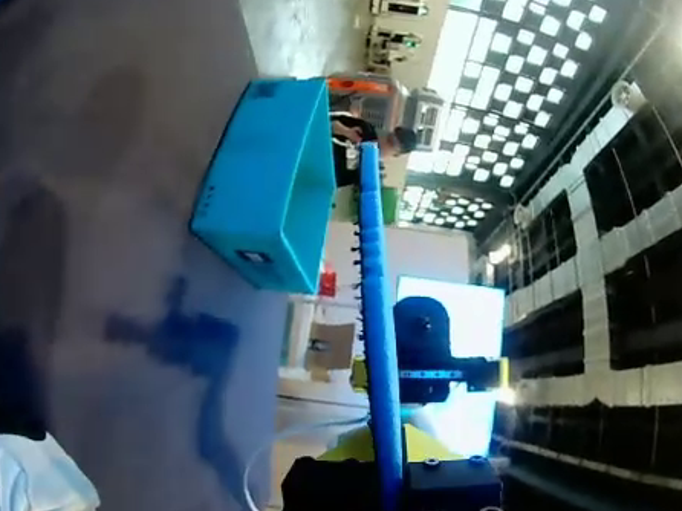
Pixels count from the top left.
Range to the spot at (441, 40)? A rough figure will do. roughly 5.5 metres
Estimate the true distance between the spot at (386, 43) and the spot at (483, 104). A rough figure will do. roughly 2.6 metres
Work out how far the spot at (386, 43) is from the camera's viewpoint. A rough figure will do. roughly 6.2 metres
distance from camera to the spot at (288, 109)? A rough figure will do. roughly 0.5 metres
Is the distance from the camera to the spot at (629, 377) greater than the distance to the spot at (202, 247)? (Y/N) Y
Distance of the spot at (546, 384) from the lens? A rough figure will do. roughly 5.1 metres
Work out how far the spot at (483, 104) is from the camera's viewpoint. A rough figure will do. roughly 6.3 metres
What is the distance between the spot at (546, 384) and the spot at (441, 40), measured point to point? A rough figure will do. roughly 7.5 metres
